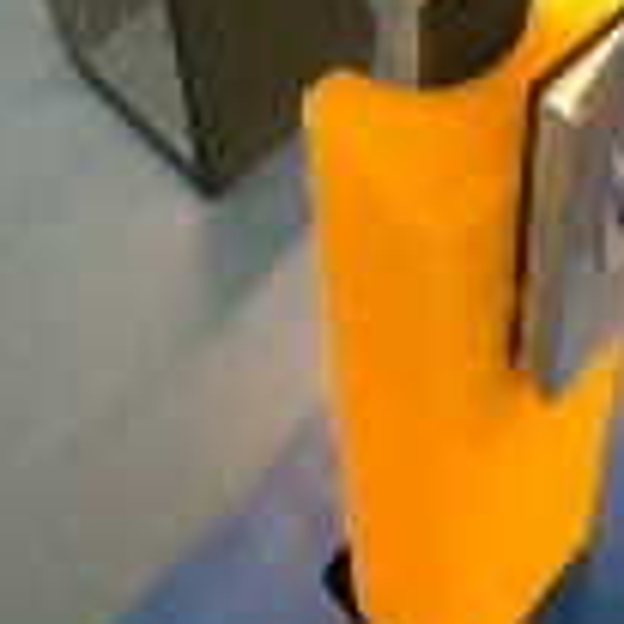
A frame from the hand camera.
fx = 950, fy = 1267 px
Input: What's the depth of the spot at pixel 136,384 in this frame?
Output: approx. 30.5 centimetres
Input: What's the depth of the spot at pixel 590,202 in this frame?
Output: approx. 11.6 centimetres
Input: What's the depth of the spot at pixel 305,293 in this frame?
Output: approx. 31.8 centimetres
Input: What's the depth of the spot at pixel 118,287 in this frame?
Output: approx. 32.6 centimetres
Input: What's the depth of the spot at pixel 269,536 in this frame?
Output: approx. 21.3 centimetres
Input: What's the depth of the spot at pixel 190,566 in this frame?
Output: approx. 21.2 centimetres
